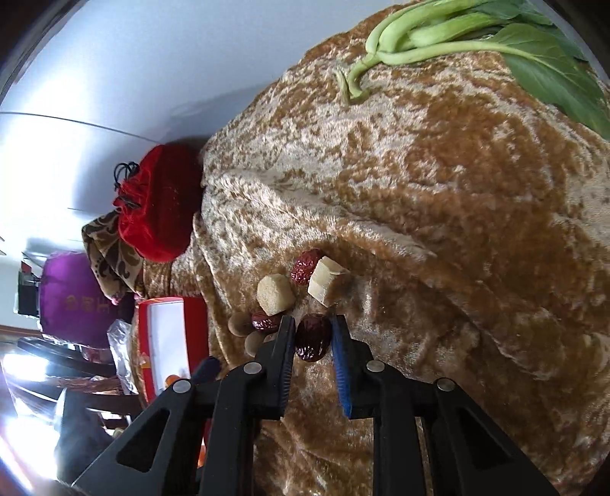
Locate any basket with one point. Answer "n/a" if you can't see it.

n/a

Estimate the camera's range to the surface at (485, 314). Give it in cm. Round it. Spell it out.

Eight centimetres.

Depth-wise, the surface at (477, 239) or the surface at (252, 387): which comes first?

The surface at (252, 387).

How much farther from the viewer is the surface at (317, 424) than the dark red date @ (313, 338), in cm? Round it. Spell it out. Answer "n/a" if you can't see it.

Three centimetres.

